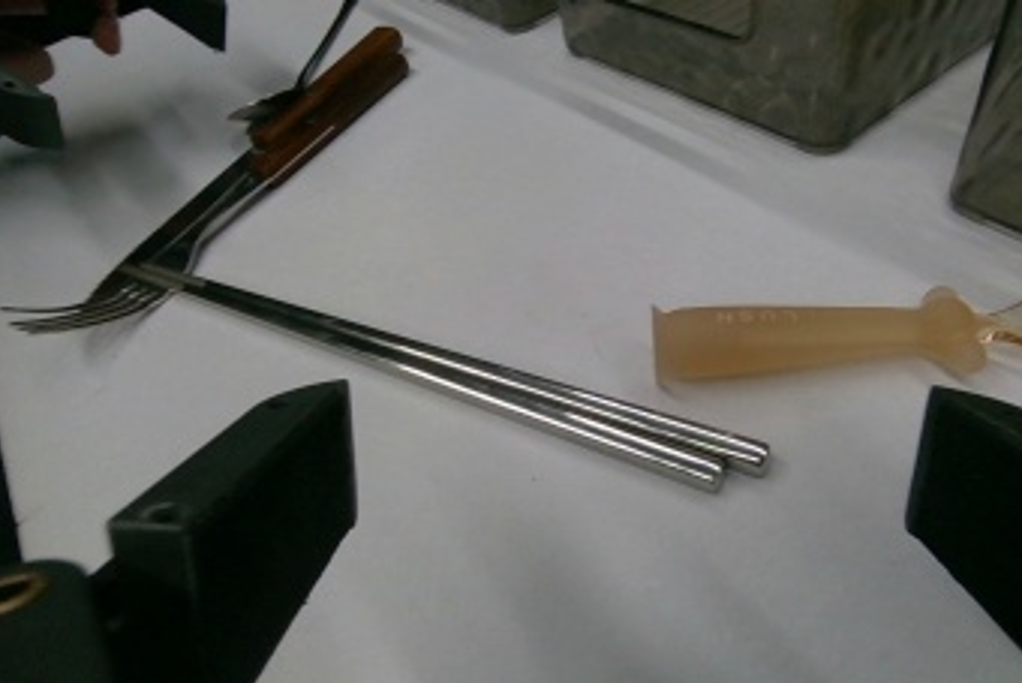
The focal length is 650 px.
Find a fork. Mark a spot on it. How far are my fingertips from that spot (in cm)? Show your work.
Where the fingertips would meet: at (616, 412), depth ≈ 11.2 cm
Fork: at (371, 67), depth ≈ 30.8 cm
Forward = object depth - fingertip depth = 30.8 - 11.2 = 19.6 cm
Right of the fingertips ≈ -10.0 cm
Down from the fingertips ≈ -14.9 cm
Straight-line distance = √(forward² + right² + down²) = √(19.6² + (-10.0)² + (-14.9)²) = 26.6 cm
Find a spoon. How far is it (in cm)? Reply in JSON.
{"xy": [257, 112], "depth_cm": 29.5}
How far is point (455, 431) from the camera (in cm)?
17.7
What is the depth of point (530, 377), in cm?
18.3
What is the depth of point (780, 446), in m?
0.157
